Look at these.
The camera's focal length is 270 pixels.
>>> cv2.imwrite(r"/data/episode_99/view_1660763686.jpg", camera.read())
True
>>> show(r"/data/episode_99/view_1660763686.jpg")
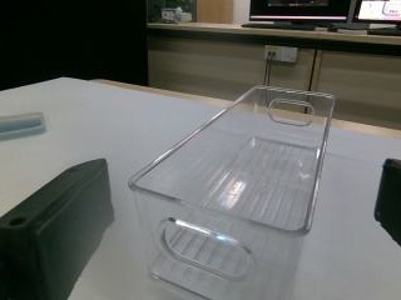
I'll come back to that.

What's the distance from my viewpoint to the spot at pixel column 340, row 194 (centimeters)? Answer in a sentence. The camera is 26.0 centimeters from the spot at pixel column 340, row 194.
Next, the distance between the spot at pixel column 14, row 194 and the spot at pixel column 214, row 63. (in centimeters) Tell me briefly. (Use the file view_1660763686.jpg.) Straight line: 148.5 centimeters.
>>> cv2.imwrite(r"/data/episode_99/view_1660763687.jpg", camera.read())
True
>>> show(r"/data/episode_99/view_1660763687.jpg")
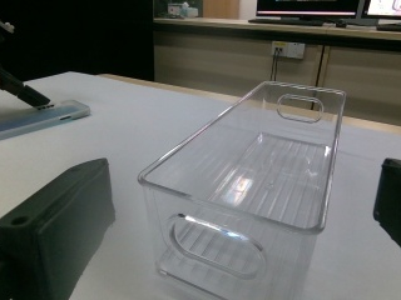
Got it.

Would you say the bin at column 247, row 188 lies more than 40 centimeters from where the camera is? No.
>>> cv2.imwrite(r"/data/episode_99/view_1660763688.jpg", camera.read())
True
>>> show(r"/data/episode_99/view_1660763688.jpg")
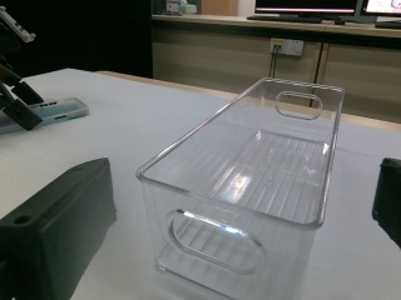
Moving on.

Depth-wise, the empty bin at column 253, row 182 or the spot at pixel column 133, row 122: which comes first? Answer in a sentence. The empty bin at column 253, row 182 is the nearer one.
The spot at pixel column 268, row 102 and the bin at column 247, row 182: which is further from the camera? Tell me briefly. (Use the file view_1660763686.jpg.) The spot at pixel column 268, row 102.
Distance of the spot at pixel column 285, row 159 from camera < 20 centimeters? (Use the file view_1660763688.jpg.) No.
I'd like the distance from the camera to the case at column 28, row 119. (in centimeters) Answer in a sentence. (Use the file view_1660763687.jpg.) The camera is 40.5 centimeters from the case at column 28, row 119.
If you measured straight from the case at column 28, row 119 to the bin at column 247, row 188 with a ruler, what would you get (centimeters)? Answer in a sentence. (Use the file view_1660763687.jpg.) My estimate is 33.4 centimeters.
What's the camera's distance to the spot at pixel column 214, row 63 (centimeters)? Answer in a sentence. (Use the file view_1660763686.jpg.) I'd estimate 162.1 centimeters.
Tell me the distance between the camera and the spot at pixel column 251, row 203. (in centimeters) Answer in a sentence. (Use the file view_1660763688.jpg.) Its depth is about 24.5 centimeters.
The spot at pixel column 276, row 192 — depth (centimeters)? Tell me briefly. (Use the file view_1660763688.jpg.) Roughly 25.6 centimeters.
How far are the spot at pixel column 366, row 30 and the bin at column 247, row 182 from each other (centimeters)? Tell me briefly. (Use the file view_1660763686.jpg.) Approximately 153.9 centimeters.
